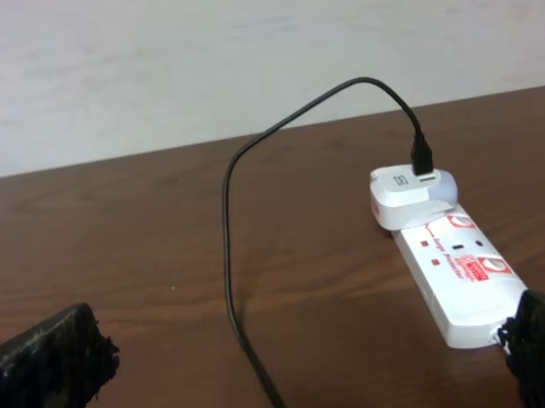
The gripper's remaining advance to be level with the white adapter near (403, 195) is 22.7 centimeters.
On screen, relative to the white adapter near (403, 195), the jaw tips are lower.
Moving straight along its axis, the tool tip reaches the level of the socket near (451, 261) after 17.8 centimeters.
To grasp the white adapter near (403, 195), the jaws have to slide right.
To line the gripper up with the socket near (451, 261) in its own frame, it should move 11.2 centimeters right and 10.2 centimeters down.
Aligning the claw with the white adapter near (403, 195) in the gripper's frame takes 8.5 centimeters right and 7.3 centimeters down.
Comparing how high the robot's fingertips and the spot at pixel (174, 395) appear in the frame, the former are higher.
